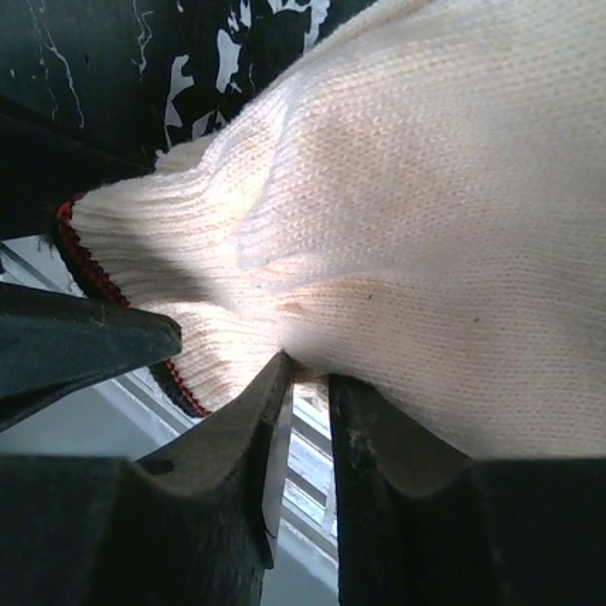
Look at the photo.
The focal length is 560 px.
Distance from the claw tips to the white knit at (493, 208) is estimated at 75 mm.
